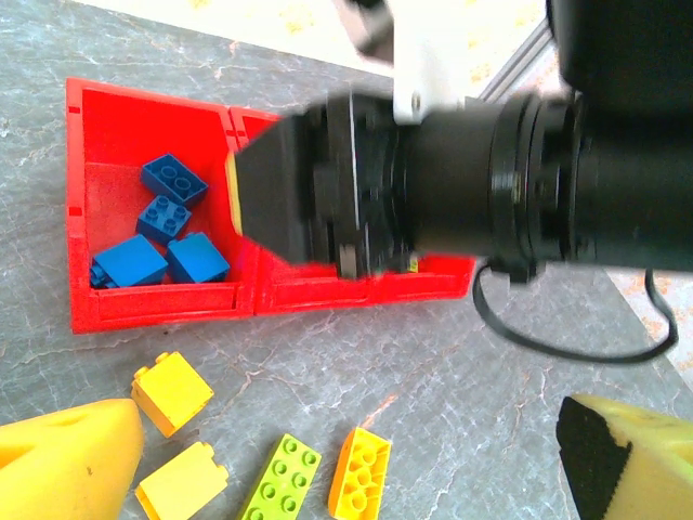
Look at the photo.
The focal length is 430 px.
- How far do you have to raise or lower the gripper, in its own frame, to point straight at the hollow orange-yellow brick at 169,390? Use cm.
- down 11.9 centimetres
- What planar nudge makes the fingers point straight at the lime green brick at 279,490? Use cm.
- left 4.3 centimetres / down 18.5 centimetres
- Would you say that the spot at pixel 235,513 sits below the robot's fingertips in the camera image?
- yes
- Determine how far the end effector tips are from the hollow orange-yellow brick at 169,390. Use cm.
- approximately 21.2 centimetres
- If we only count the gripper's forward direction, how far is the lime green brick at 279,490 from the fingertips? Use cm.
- approximately 11.5 centimetres
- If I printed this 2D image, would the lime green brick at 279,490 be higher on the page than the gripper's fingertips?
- no
